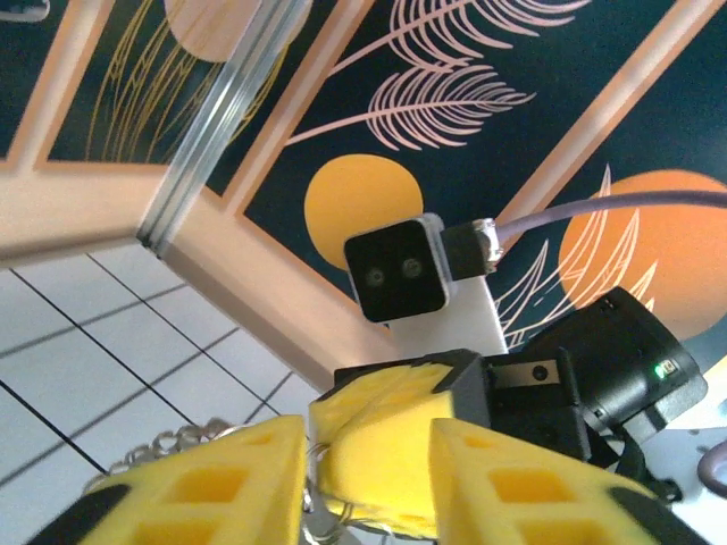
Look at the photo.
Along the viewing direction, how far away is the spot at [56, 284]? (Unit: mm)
497 millimetres.
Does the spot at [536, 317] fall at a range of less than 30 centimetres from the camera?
No.
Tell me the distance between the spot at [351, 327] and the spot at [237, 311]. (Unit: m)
0.185 metres.
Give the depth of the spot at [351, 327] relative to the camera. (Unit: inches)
27.8 inches.
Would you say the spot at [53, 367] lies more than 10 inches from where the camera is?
Yes.
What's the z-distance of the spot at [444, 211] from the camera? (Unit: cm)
63.6 centimetres.
